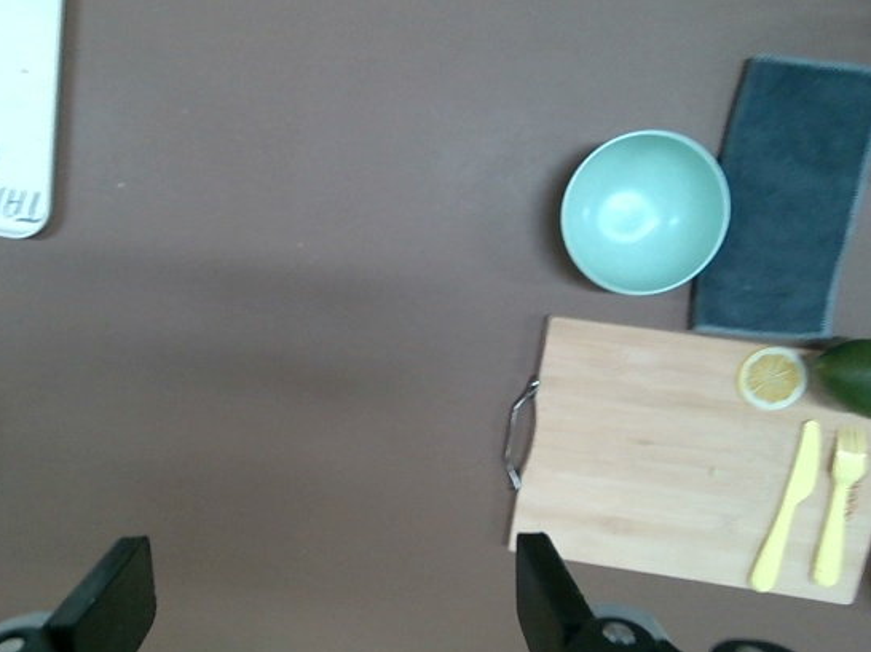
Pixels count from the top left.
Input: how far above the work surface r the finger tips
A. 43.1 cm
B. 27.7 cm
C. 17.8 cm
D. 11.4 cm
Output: A
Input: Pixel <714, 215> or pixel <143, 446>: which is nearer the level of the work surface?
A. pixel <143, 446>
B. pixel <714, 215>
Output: A
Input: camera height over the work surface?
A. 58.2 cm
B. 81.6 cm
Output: A
